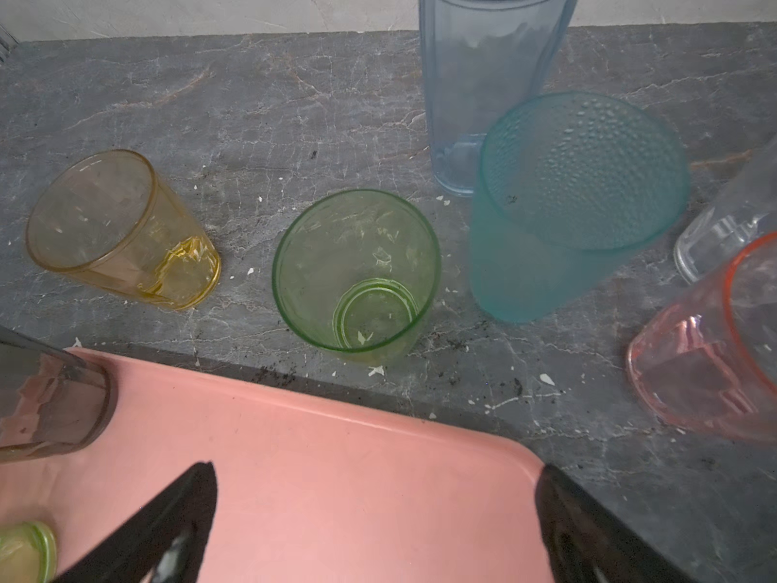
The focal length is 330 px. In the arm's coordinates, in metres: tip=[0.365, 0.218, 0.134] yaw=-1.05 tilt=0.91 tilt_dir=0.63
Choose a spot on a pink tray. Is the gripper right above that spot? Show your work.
Pink tray: pixel (358, 494)
Where the gripper would land: (397, 464)
Error right in the picture ≈ -0.025 m
Error up in the picture ≈ -0.016 m
Picture right, in the arm's axes = (cos(yaw), sin(yaw)) = (cos(-1.05), sin(-1.05)) = (0.498, -0.867)
Picture up, in the arm's axes = (-sin(yaw), cos(yaw)) = (0.867, 0.498)
Move = error right · picture right + error up · picture up = -0.025 · (0.498, -0.867) + (-0.016) · (0.867, 0.498) = (-0.026, 0.014) m
Target = tip + move = (0.365, 0.218) + (-0.026, 0.014) = (0.339, 0.232) m
Distance to move = √((-0.026)² + 0.014²) = 0.030 m
Lined up (within 0.02 m)? 0.030 ≥ 0.02, so no
